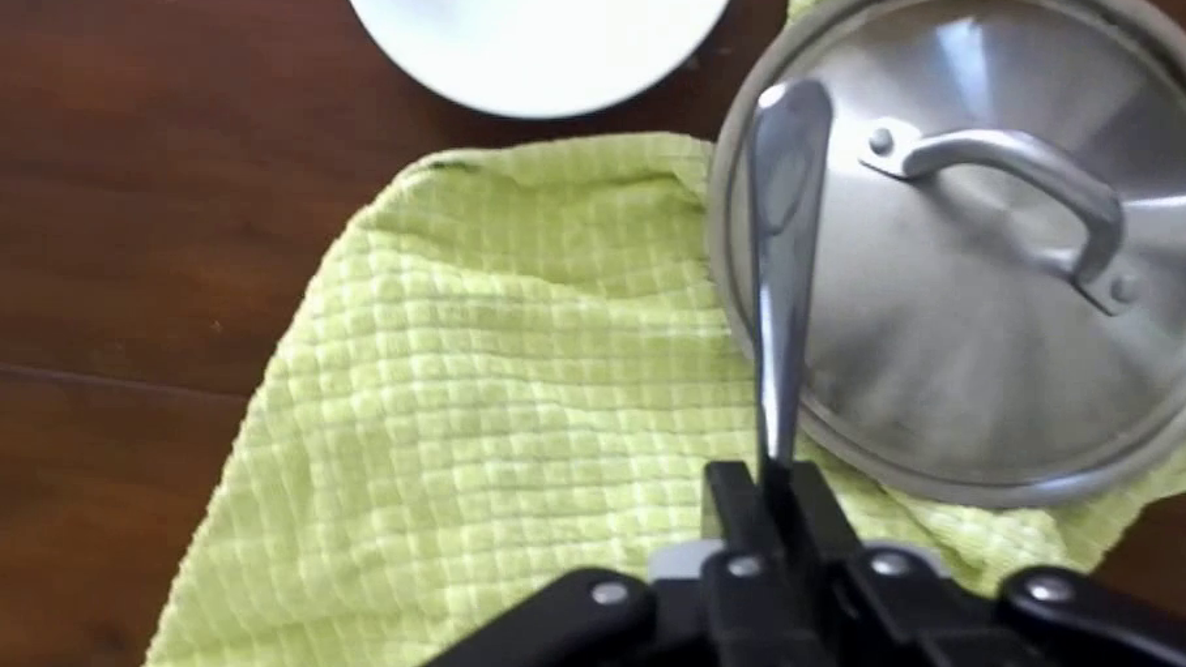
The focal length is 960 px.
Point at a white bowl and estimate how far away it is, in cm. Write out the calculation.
Location: (540, 20)
Endpoints: (367, 30), (711, 30)
Size in the image = 711 − 367 = 344 px
Physical size ≈ 11.5 cm
Distance = focal length × physical size ÷ size in the image = 960 × 11.5 ÷ 344 = 32.1 cm
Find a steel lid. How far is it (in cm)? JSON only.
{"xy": [990, 229], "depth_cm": 32.6}
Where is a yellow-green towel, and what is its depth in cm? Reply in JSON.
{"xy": [481, 400], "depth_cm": 31.1}
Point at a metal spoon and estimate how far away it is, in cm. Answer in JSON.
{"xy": [785, 229], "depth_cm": 15.7}
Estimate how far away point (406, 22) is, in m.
0.329
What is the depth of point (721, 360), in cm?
33.4
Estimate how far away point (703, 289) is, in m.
0.337
